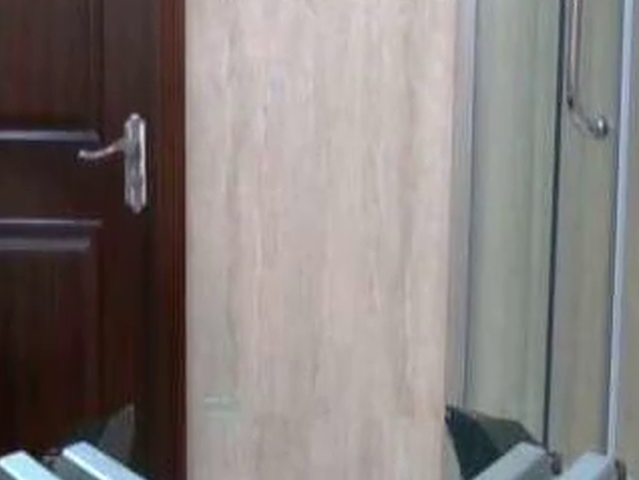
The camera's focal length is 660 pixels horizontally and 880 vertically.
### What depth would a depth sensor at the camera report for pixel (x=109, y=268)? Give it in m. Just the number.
1.33

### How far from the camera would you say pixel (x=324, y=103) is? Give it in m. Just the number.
1.25

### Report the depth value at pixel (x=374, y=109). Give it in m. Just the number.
1.26

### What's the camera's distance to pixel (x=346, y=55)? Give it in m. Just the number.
1.25

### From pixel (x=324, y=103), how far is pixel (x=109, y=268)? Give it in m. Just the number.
0.52

